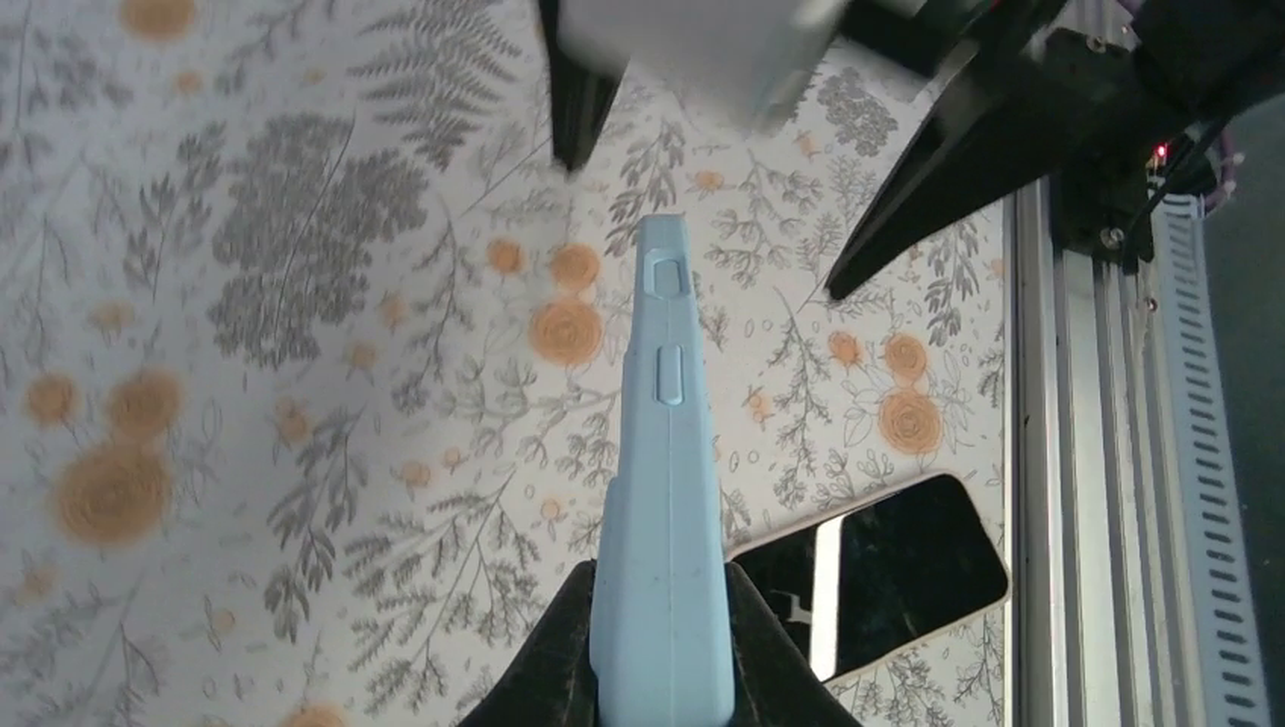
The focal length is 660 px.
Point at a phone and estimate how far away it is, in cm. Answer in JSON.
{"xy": [881, 574], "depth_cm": 33.1}
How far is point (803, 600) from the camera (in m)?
0.321
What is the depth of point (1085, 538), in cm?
37.0
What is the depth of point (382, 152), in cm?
37.5
